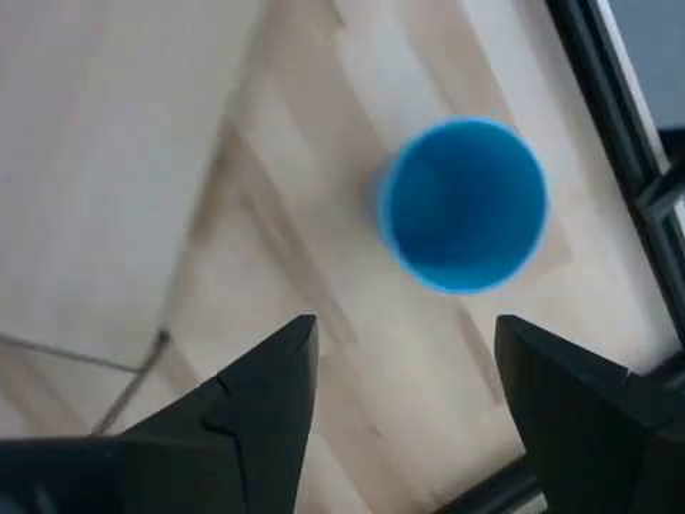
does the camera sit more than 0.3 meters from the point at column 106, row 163 no
